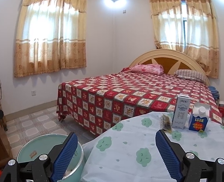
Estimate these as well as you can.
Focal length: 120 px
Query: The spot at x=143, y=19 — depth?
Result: ~2.589 meters
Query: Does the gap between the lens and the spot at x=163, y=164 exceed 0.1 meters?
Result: Yes
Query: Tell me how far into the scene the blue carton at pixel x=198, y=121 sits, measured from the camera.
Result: ~0.374 meters
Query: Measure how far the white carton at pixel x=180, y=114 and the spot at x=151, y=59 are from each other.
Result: ~2.475 meters
